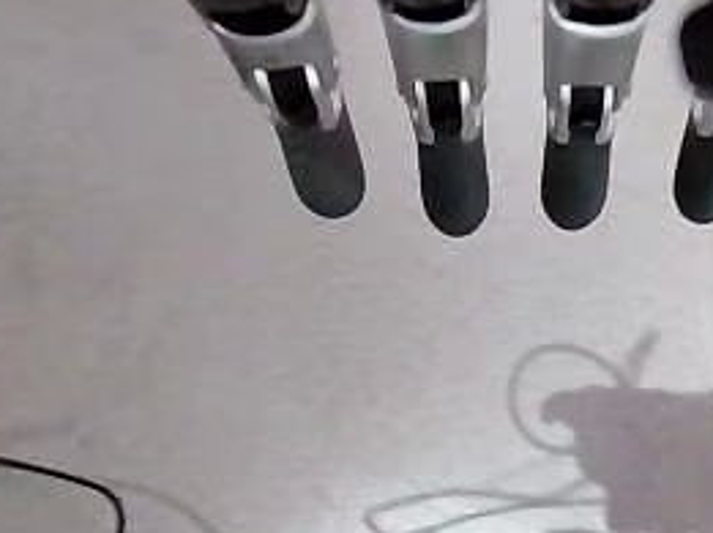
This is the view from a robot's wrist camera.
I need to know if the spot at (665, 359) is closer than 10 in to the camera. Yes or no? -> no
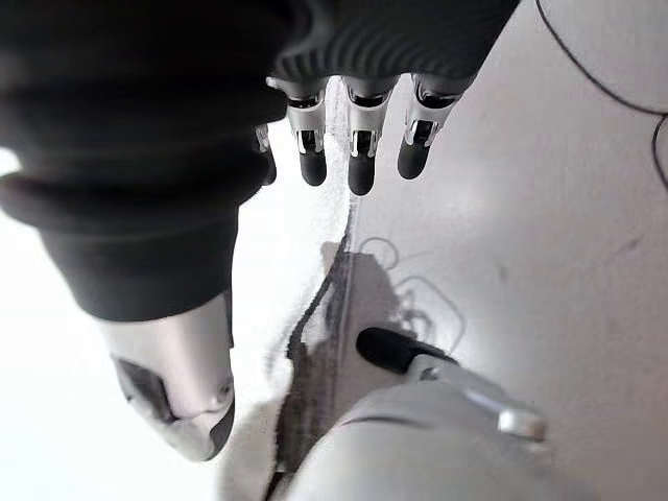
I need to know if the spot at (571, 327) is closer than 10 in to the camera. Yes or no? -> no
